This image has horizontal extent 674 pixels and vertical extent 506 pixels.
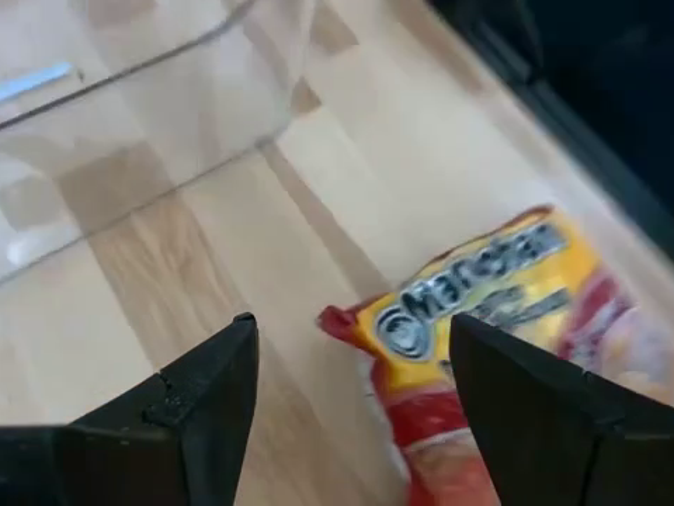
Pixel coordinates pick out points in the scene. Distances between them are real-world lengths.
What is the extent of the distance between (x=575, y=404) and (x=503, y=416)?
0.78 inches

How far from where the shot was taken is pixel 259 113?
24.6 centimetres

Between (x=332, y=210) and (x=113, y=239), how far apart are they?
0.106 m

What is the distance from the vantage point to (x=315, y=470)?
18.0 centimetres

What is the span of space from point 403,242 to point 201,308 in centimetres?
10.5

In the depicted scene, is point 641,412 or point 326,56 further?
point 326,56

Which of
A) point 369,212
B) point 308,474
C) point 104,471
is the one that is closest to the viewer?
point 104,471

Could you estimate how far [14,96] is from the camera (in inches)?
8.82

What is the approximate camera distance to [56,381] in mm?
174

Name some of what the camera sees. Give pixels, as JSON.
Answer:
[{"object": "orange noodle packet", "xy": [494, 304]}]

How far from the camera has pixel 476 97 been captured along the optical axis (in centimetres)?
27.8

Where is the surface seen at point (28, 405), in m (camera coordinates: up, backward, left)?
(-0.059, -0.169, 0.120)

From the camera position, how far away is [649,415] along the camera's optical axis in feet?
0.204

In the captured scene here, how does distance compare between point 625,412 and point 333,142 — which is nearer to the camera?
point 625,412

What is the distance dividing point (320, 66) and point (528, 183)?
0.137 meters

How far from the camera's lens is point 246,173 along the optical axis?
23.4 cm

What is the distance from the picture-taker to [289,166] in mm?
240

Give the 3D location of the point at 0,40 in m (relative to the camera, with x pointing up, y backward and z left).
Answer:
(0.115, -0.235, 0.182)
